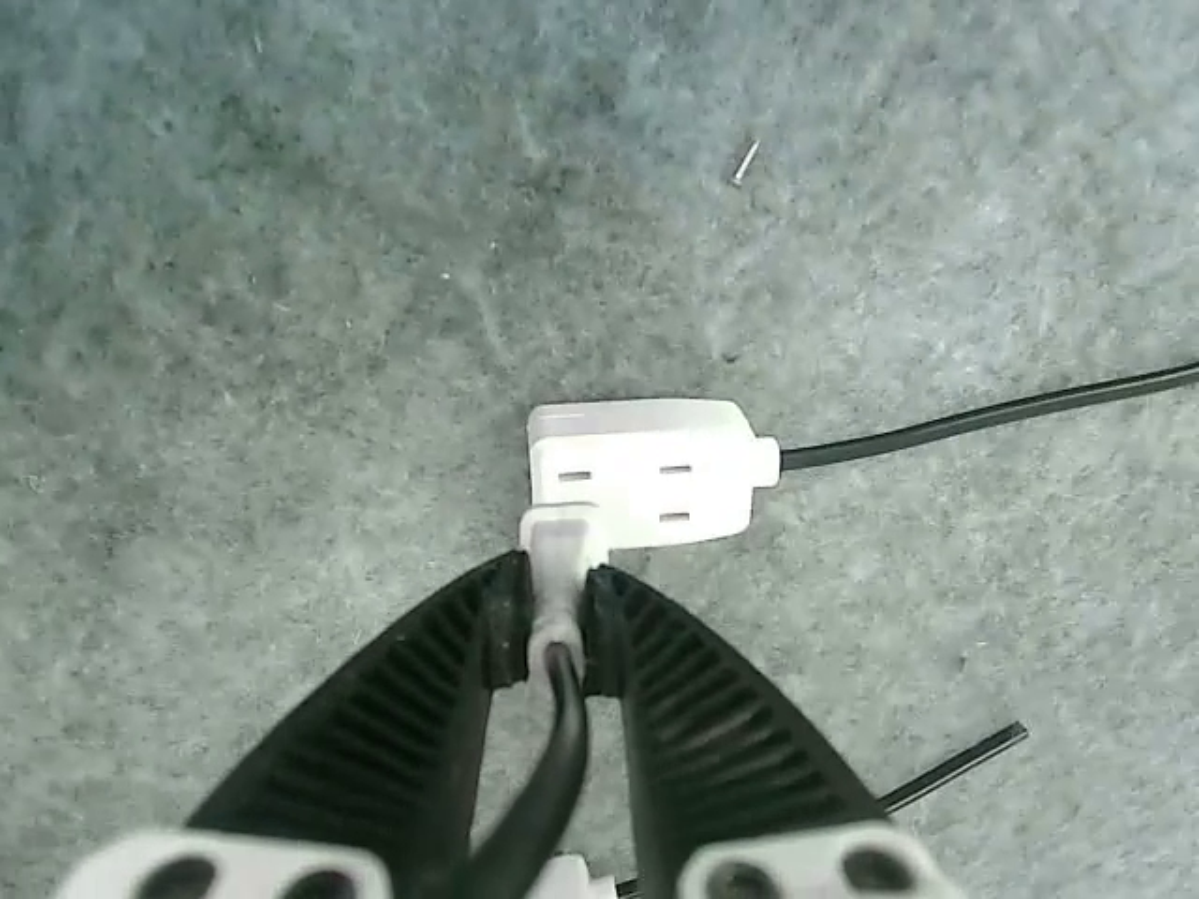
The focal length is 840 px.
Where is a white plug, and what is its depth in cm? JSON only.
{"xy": [667, 469], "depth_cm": 18.2}
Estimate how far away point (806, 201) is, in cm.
18.2
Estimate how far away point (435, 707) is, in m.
0.100
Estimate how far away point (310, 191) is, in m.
0.168
